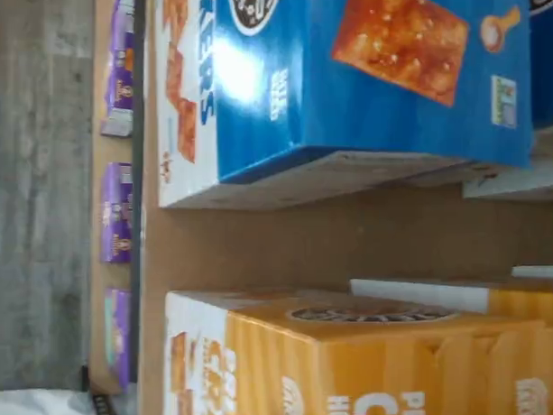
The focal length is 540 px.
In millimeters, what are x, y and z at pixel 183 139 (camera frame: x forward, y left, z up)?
(257, 44, 32)

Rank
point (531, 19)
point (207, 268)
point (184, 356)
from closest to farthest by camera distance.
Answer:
1. point (531, 19)
2. point (184, 356)
3. point (207, 268)

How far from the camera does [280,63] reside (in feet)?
0.484

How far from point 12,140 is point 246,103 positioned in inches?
36.07

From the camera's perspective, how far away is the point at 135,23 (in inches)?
15.07

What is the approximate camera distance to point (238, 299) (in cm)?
23.6

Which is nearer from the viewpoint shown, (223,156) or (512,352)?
(512,352)

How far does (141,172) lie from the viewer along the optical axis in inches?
14.03

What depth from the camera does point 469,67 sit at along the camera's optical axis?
0.465 feet

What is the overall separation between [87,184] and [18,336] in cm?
28.7

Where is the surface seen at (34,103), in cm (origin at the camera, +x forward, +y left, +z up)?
(98.5, 42.9, 18.4)

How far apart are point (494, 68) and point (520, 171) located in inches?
9.22

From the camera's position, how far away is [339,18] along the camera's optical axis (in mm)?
132

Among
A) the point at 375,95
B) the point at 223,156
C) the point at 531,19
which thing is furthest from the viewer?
the point at 531,19

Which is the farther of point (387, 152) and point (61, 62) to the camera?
point (61, 62)

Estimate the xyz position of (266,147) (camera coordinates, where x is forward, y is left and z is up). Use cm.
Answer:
(15.4, 0.3, 1.7)

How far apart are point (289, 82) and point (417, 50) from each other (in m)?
0.033

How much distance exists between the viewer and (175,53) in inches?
10.64

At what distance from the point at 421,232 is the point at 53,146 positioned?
79.2 centimetres

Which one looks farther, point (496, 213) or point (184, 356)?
point (496, 213)

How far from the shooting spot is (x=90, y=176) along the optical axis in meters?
1.009

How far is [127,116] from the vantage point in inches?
32.13

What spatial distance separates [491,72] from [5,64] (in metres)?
1.007
